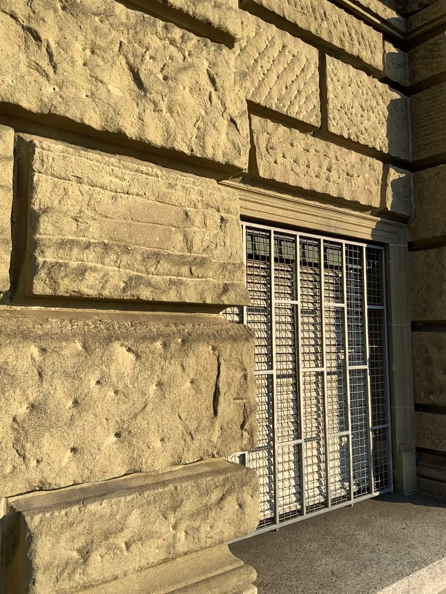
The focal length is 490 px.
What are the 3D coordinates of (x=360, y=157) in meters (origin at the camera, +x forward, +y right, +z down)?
(2.87, 0.80, -0.77)

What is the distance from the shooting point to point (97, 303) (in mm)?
1505

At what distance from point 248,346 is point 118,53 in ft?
3.42

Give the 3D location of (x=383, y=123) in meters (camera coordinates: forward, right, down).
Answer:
(3.09, 1.01, -1.05)

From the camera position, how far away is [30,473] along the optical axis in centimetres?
123

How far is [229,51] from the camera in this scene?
1.87m

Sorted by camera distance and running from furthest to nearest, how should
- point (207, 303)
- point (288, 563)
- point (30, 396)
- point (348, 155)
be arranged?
1. point (348, 155)
2. point (288, 563)
3. point (207, 303)
4. point (30, 396)

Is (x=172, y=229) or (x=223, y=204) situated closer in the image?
(x=172, y=229)

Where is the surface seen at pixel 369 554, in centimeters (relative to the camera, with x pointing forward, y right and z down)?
(211, 63, 113)

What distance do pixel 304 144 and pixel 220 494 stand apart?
179cm

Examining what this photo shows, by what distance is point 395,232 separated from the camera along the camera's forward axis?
3.12 meters

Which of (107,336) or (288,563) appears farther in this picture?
(288,563)

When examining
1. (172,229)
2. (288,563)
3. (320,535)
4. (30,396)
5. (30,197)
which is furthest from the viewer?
(320,535)

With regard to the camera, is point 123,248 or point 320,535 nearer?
point 123,248

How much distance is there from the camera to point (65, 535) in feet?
4.19

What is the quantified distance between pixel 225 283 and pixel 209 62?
2.60 feet

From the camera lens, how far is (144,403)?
1.45 meters

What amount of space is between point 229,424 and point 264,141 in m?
1.41

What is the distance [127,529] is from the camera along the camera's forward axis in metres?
1.37

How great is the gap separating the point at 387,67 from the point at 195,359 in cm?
251

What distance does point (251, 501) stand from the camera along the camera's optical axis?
66.3 inches

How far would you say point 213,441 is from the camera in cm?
158

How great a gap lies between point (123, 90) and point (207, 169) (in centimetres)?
60
